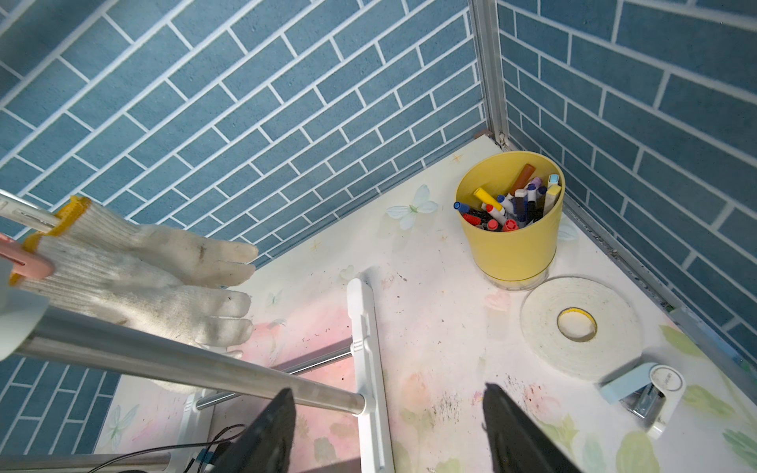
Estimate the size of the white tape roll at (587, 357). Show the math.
Real size: about 12.1 cm
Edges: (546, 362), (616, 293)
Size in the image = sqrt((616 - 546)^2 + (362 - 293)^2) = 98 px
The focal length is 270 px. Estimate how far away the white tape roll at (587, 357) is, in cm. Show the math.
Distance = focal length * real size / size in the image = 270 * 12.1 / 98 = 33.3 cm
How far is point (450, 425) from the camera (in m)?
0.346
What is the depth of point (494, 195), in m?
0.369
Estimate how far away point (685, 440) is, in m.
0.257
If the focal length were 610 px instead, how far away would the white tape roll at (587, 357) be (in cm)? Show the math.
Distance = focal length * real size / size in the image = 610 * 12.1 / 98 = 75.3 cm
